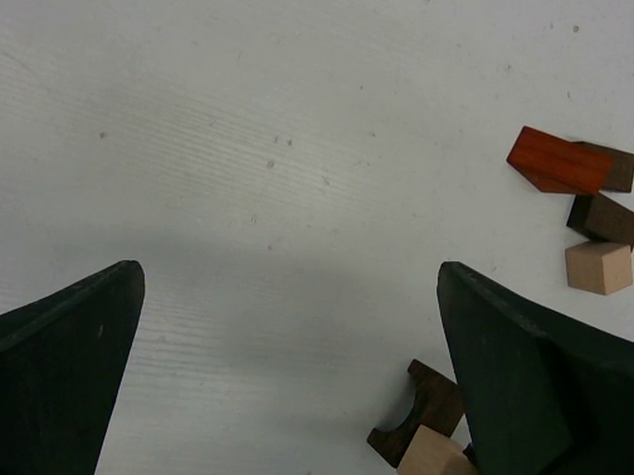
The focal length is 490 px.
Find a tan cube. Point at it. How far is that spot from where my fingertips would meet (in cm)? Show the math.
Where the fingertips would meet: pixel (285, 296), depth ≈ 14.8 cm
Tan cube: pixel (599, 267), depth ≈ 33.9 cm
Ahead = object depth − fingertip depth = 33.9 − 14.8 = 19.1 cm
Right of the fingertips ≈ 20.8 cm
Down from the fingertips ≈ 1.2 cm
Total distance = √(ahead² + right² + down²) = √(19.1² + 20.8² + 1.2²) = 28.3 cm
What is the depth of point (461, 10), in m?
0.311
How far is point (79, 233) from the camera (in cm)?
23.2
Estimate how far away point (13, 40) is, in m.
0.216
